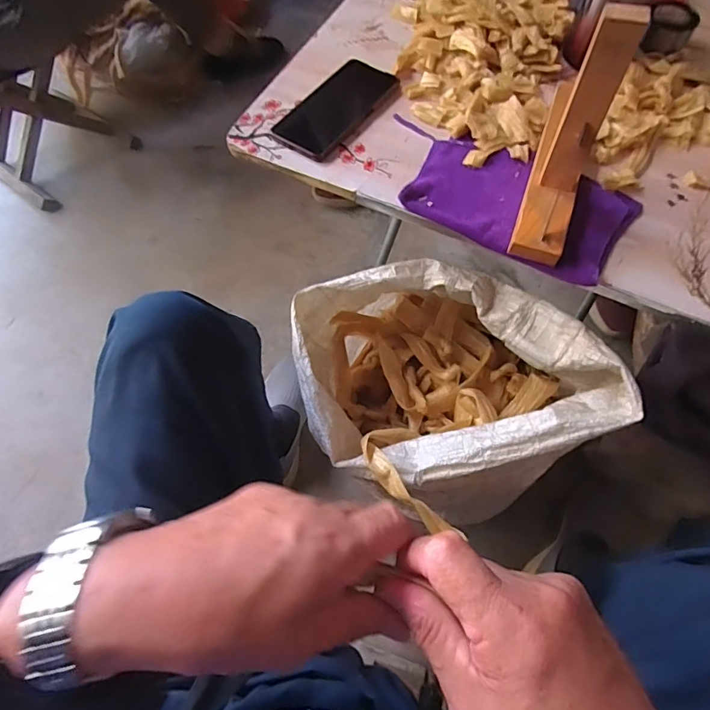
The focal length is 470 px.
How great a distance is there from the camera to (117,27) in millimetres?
1182

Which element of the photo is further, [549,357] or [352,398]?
[352,398]

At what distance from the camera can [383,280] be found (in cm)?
55.4

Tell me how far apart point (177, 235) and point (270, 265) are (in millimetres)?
230

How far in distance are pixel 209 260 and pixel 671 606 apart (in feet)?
3.35

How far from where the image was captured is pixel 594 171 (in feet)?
1.69

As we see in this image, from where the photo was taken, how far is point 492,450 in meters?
0.48

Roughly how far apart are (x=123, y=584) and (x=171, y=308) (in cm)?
28.7

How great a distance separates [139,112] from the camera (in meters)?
1.33

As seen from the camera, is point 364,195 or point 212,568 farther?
point 364,195

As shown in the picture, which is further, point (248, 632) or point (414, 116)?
point (414, 116)

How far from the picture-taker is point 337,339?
2.168 feet

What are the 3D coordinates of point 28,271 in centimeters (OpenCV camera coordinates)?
(-75.3, -19.4, 107.7)

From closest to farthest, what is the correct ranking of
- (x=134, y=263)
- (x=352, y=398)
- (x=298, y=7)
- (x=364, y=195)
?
(x=364, y=195)
(x=352, y=398)
(x=134, y=263)
(x=298, y=7)

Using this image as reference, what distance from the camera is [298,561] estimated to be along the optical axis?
19.8 cm

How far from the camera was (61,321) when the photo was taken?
1020 millimetres

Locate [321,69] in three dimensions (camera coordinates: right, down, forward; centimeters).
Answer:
(-4.3, -36.4, 59.6)

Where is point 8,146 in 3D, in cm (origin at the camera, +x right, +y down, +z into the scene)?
(-87.3, -52.6, 117.8)

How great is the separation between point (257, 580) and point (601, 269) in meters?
0.42

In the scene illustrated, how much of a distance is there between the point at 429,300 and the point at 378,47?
0.34 meters

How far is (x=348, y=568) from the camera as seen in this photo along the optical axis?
21.0 centimetres

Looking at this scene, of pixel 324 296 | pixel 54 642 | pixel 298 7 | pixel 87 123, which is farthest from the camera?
pixel 298 7

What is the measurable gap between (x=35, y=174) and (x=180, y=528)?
4.415 ft
